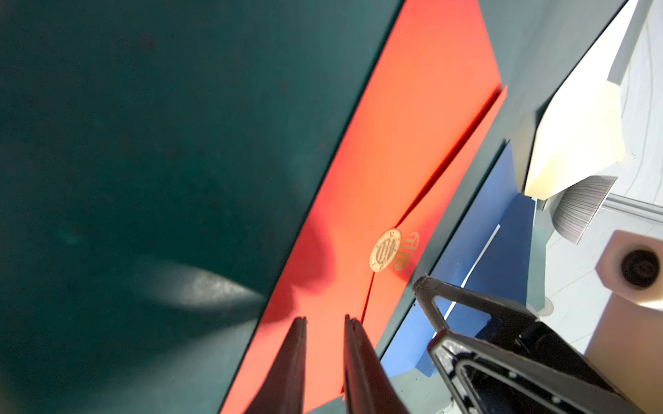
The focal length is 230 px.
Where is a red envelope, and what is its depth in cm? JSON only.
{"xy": [433, 97], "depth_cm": 10.5}
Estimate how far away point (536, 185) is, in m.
0.275
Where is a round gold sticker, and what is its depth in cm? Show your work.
Pixel: (385, 249)
Endpoints: (373, 270), (397, 229)
Size in the image = sqrt((397 - 373)^2 + (270 - 229)^2) = 48 px
Physical size: about 2.5 cm
Distance from the camera = focal length * physical size / size in the image = 230 * 2.5 / 48 = 12.0 cm
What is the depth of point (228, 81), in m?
0.056
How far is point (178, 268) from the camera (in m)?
0.065
